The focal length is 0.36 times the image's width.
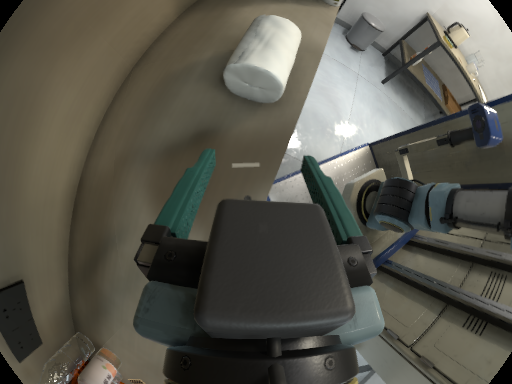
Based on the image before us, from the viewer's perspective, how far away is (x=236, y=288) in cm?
3.0

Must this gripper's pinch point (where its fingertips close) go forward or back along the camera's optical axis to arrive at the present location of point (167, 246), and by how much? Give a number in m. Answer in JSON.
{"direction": "back", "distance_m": 0.106}

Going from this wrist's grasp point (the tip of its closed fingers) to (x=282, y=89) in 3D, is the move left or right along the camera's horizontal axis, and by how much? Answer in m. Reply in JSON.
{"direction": "right", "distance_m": 0.029}

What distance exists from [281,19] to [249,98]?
12.9 centimetres

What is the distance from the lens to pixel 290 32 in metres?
0.17

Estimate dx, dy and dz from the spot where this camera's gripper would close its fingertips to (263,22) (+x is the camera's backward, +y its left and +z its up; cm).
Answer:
(-0.1, -0.7, 19.5)

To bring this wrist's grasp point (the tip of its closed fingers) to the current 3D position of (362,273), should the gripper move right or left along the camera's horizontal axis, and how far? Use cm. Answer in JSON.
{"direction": "right", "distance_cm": 3.7}

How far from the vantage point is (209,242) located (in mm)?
39

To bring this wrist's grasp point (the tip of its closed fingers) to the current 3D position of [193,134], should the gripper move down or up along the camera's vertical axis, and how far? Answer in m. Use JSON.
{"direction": "up", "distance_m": 0.048}

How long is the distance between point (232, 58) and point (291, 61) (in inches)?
2.91

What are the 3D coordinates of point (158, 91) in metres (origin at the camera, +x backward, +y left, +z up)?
(-0.224, 0.151, 0.156)

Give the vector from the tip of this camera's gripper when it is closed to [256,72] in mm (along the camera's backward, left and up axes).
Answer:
(-4, 2, 101)

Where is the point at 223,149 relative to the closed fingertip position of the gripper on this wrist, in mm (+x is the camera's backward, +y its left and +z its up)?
(-69, 46, 26)

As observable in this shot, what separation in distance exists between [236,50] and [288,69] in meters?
0.07

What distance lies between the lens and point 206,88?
0.23 metres

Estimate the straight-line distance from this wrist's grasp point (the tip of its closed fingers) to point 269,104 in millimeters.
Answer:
124

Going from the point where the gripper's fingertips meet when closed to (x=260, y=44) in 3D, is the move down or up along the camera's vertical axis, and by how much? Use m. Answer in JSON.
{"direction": "up", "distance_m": 0.144}

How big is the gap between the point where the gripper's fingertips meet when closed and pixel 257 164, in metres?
0.07

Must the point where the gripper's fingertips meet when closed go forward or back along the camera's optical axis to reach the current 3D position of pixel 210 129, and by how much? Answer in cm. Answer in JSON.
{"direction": "forward", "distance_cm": 6.7}

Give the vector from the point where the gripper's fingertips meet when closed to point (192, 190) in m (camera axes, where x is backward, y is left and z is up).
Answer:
(0.059, 0.042, -0.029)
